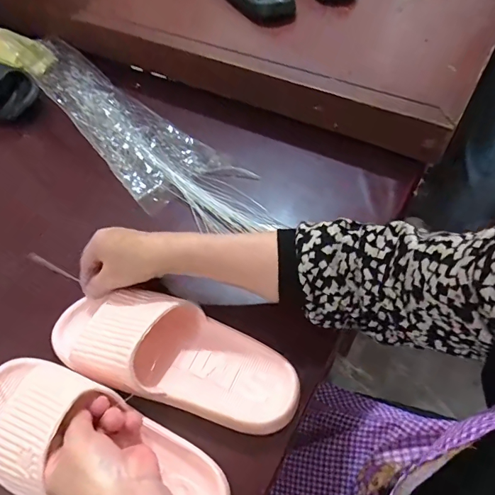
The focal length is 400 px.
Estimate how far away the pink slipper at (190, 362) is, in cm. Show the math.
Opposite edges: (59, 317), (299, 399)
Real size across the view ≈ 25.1 cm
Size in pixels = sqrt((299 - 59)^2 + (399 - 317)^2) = 254 px
Depth = focal length * real size / size in pixels = 400 * 25.1 / 254 = 39.5 cm
